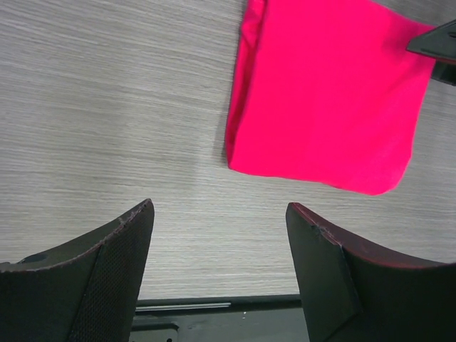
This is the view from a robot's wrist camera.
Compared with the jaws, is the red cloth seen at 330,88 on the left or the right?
right
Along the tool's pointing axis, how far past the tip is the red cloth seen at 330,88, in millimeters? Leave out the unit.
205
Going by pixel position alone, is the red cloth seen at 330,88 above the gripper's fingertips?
yes
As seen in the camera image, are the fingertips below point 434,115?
yes
